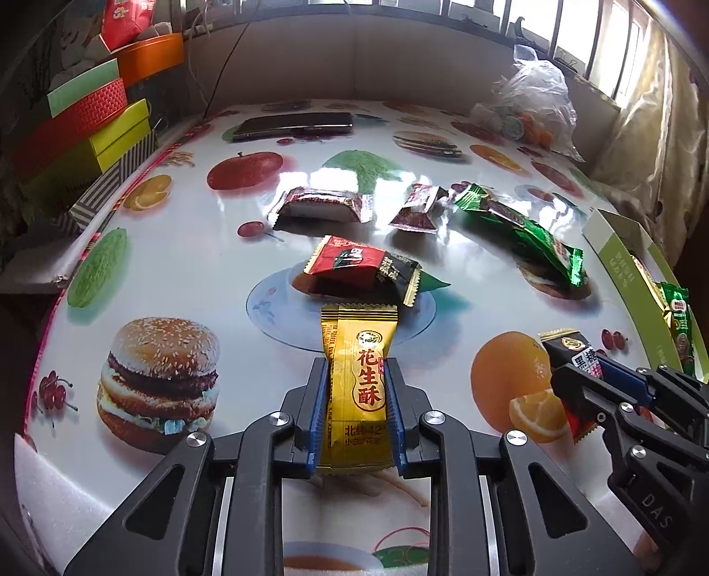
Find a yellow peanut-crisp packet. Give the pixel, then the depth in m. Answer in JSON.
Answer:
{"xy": [357, 355], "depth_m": 0.114}

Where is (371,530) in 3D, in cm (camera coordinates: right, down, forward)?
(0.8, 10.3, 8.8)

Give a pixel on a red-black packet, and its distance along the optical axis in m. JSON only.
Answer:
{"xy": [364, 266], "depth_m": 0.149}

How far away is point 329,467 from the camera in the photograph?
0.095 m

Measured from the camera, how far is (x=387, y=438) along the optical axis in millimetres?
98

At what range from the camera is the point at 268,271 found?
0.166 meters

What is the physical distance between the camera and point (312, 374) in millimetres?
103

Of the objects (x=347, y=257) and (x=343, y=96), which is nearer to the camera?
(x=347, y=257)

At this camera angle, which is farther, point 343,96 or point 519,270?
point 343,96

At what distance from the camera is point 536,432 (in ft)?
0.365

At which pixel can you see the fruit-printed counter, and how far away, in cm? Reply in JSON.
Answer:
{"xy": [186, 275], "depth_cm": 16.1}

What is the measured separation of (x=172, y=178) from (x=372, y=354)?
0.293 m

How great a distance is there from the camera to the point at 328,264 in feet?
0.511

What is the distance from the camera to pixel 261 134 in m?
0.294

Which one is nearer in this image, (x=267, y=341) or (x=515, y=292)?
(x=267, y=341)

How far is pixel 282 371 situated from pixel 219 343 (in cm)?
4.0

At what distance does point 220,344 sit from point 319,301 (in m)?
0.062

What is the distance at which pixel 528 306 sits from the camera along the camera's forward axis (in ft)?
0.524

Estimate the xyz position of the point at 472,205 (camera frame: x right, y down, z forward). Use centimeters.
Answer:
(10.0, -7.8, 20.4)

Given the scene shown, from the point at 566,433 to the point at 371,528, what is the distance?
0.122 metres
